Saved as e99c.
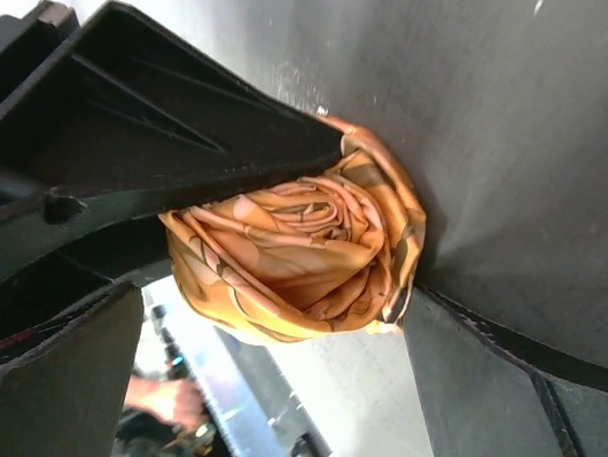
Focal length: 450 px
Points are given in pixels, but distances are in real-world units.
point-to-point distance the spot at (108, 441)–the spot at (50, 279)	5.5 cm
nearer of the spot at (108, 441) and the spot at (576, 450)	the spot at (576, 450)
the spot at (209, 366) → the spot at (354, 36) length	58.0 cm
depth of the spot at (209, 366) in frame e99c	62.9 cm
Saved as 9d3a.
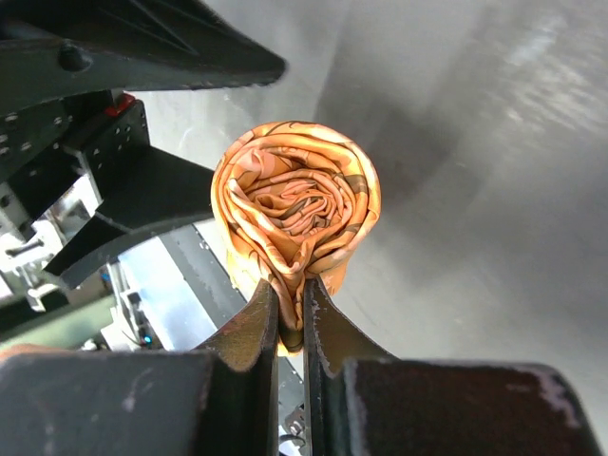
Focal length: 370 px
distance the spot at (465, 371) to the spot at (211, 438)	2.3 cm
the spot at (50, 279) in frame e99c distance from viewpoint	13.9 cm
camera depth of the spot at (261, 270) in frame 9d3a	12.3 cm
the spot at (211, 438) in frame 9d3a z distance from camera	3.0 cm
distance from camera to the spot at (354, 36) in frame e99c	12.7 cm
